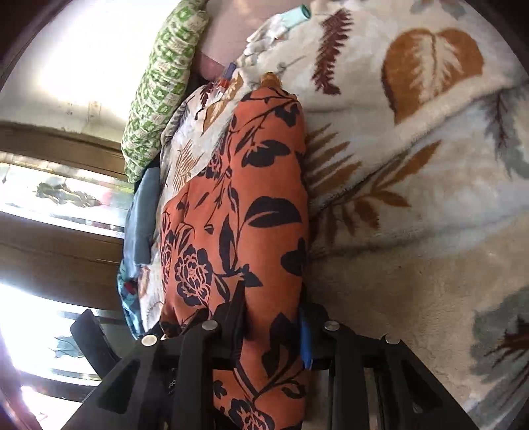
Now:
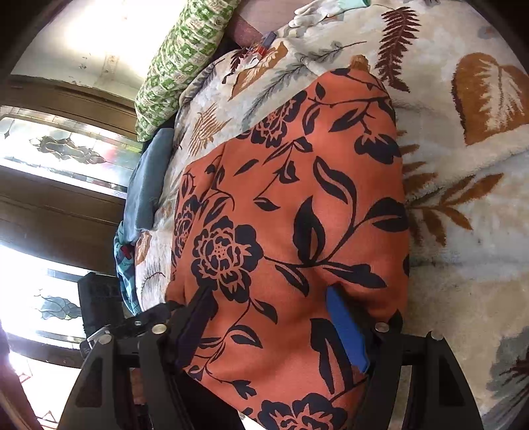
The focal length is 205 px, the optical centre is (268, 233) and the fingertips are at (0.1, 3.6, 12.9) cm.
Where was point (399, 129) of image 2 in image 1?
[332, 132]
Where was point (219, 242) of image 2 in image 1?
[190, 266]
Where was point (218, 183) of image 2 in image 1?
[184, 216]
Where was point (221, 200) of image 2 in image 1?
[186, 231]
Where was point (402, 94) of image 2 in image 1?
[334, 98]
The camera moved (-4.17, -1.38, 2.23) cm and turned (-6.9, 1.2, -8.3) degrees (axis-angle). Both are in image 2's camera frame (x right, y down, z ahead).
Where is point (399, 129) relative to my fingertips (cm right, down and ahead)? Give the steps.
In image 1: (332, 132)
Lens distortion: too large to triangulate
Depth by eye ~ 12.6 cm
Right of the camera ~ 10.8 cm
Down from the camera ~ -8.5 cm
Offset = (right, down, depth) - fingertips = (10.8, -8.5, 12.6) - (0.1, 3.6, 12.9) = (10.7, -12.1, -0.3) cm
Between the fingers? no
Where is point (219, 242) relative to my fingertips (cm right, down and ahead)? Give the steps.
In image 1: (190, 266)
Lens distortion: too large to triangulate
Depth by eye ~ 16.2 cm
Right of the camera ~ -4.0 cm
Down from the camera ~ 0.8 cm
Offset = (right, down, depth) - fingertips = (-4.0, 0.8, 16.2) - (0.1, 3.6, 12.9) = (-4.1, -2.8, 3.3) cm
Between the fingers? no
